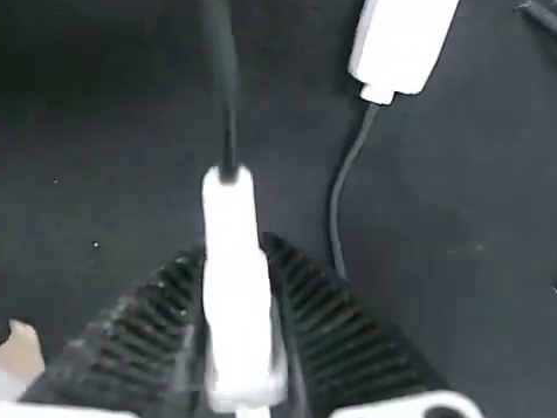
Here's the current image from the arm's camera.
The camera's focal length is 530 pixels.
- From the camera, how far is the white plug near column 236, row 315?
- The depth is 11.3cm.
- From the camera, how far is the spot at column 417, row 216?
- The depth is 26.0cm.
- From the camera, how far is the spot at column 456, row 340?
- The depth is 29.1cm.
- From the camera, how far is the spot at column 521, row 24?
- The depth is 23.6cm.
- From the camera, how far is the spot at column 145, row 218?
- The depth is 23.9cm.
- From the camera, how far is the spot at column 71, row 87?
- The depth is 21.4cm.
